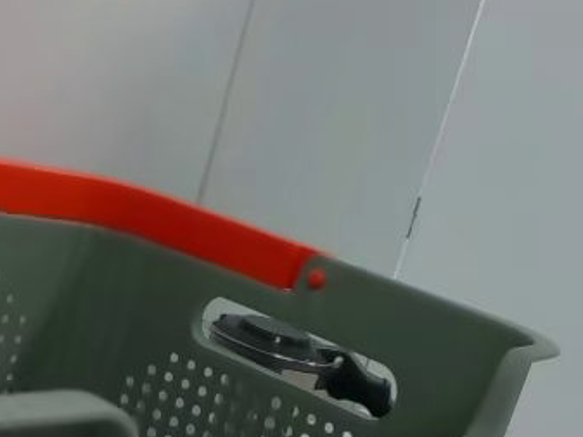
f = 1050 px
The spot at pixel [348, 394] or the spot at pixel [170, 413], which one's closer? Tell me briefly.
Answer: The spot at pixel [170, 413], by the look of it.
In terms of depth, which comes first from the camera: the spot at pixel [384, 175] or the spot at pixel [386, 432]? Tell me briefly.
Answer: The spot at pixel [386, 432] is closer.
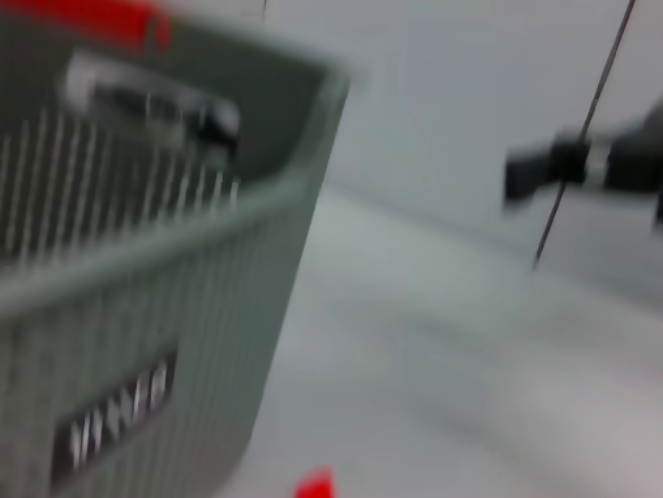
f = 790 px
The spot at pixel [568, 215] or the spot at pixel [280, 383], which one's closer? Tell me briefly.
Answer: The spot at pixel [280, 383], by the look of it.
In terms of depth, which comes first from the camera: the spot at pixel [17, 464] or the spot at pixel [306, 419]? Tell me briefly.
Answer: The spot at pixel [17, 464] is closer.
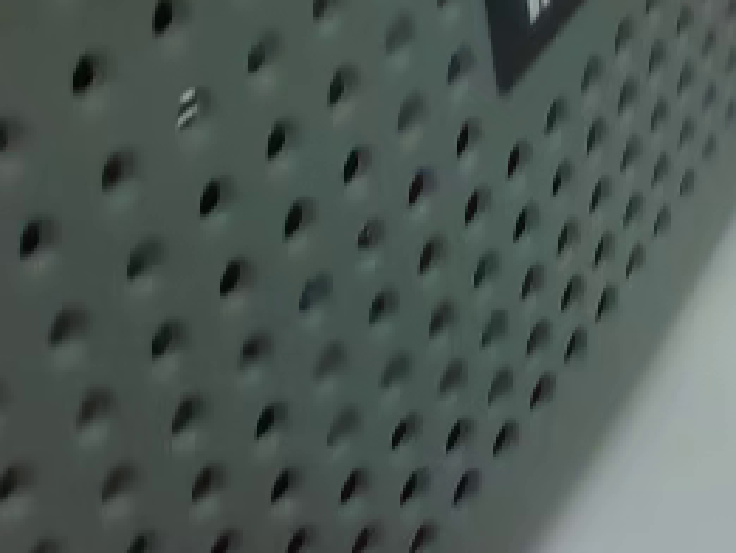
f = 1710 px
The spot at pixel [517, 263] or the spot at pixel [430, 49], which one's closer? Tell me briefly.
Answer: The spot at pixel [430, 49], by the look of it.
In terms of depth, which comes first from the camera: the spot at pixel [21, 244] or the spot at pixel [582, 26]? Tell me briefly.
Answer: The spot at pixel [21, 244] is closer.
